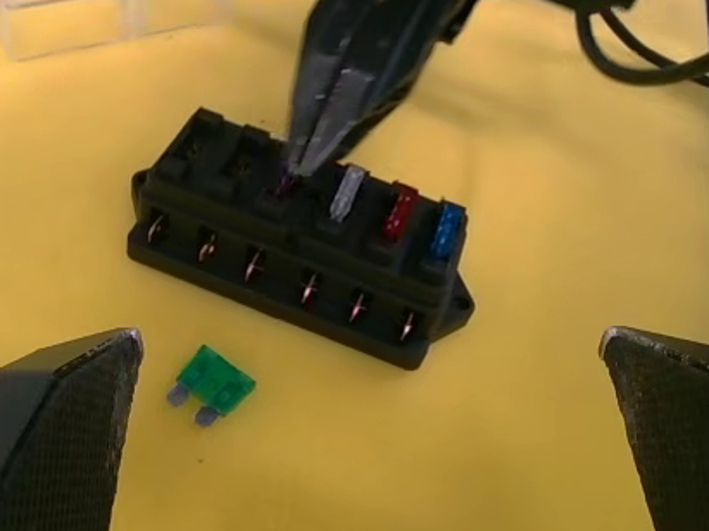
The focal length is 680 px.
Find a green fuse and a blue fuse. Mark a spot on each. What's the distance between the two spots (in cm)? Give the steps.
Green fuse: at (209, 376), depth: about 17.9 cm
Blue fuse: at (447, 233), depth: about 18.6 cm
Gap in the image plane: about 7.5 cm
Depth gap = 18.6 - 17.9 = 0.7 cm
Total distance = sqrt(gap in the image plane^2 + depth gap^2) = sqrt(7.5^2 + 0.7^2) = 7.5 cm
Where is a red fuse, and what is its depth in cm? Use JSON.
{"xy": [404, 202], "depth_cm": 18.8}
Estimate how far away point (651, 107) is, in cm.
31.1
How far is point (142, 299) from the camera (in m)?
0.199
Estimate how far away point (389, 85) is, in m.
0.179
